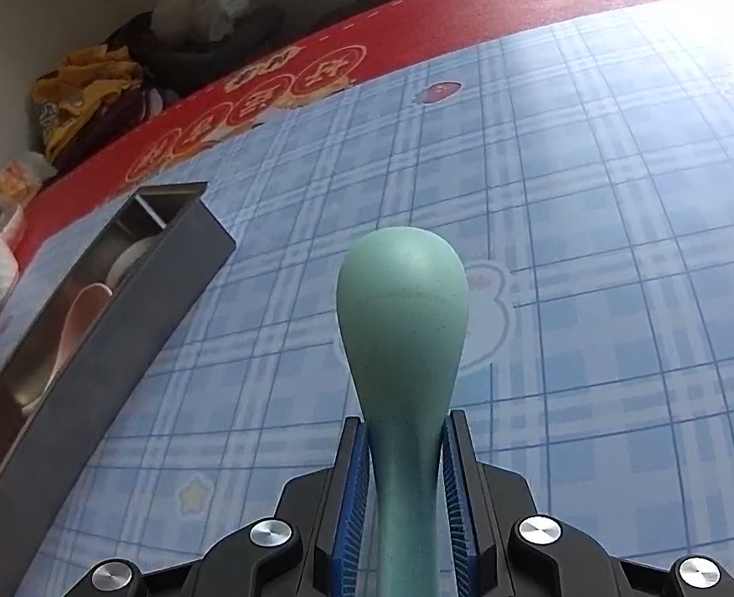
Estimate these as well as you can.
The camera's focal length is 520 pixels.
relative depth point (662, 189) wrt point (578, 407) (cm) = 3.3
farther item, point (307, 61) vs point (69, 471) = point (307, 61)
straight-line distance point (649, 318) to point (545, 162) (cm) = 9.3
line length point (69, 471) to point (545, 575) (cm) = 23.3
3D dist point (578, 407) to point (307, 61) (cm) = 42.9
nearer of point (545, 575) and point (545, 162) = point (545, 575)
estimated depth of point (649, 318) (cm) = 13.8
